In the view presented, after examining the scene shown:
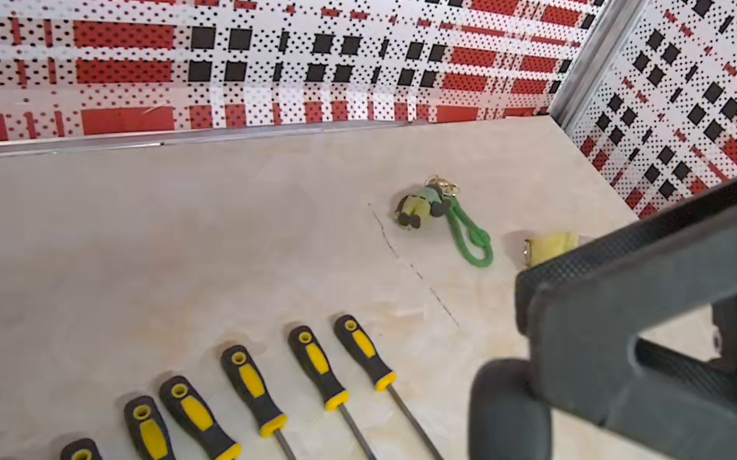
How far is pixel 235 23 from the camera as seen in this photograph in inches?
20.19

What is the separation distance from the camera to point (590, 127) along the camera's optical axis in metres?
0.776

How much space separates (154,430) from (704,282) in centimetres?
33.8

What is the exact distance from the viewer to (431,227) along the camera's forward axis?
0.532 metres

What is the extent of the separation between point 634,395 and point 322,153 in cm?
50.5

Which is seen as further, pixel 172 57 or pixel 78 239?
pixel 172 57

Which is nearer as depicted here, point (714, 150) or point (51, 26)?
point (51, 26)

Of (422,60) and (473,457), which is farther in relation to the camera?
(422,60)

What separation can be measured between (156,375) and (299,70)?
0.320 metres

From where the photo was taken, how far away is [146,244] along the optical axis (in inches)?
17.44

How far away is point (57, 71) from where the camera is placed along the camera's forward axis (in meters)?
0.489

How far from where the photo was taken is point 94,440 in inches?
13.76

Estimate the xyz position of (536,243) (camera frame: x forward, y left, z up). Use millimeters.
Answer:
(508, -170, -13)

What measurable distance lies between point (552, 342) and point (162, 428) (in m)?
0.320

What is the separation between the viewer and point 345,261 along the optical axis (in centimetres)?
47.8

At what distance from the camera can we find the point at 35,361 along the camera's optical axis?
1.220 feet

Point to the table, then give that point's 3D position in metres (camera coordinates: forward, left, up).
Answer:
[153,259], at (0.436, 0.147, -0.020)

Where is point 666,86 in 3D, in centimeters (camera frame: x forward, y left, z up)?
(65.4, -41.3, 18.9)
